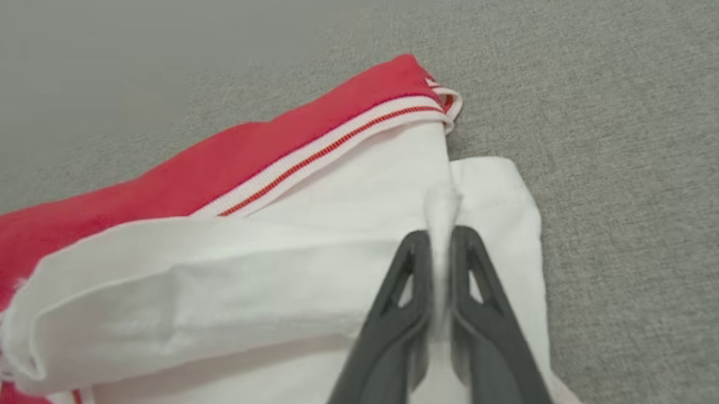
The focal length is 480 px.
pixel 53,132 vs pixel 618,50 nearer - Pixel 618,50.
pixel 364,45 camera distance - 26.1 cm.
pixel 471,135 observed depth - 17.3 cm.
depth of pixel 211,65 - 32.4 cm.
